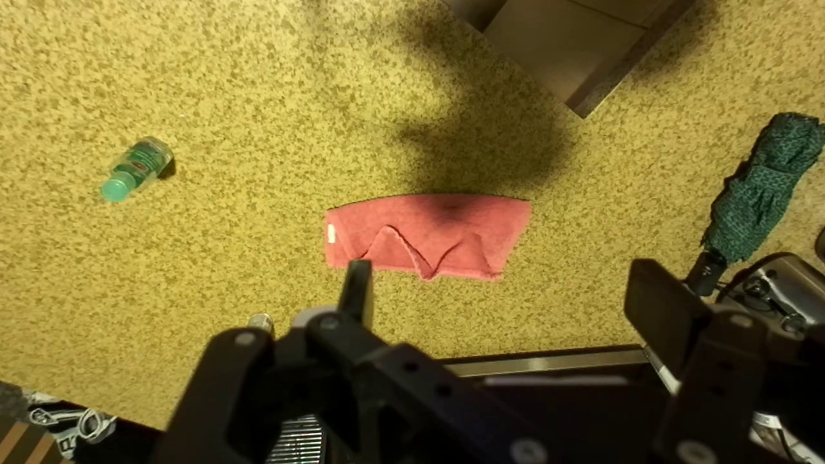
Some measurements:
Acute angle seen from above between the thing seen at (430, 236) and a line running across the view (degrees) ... 2 deg
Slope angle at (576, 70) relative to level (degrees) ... 3 deg
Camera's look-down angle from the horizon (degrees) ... 58 deg
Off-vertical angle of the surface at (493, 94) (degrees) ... 90 deg
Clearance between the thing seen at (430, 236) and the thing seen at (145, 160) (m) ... 0.195 m
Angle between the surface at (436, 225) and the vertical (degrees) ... 85 deg
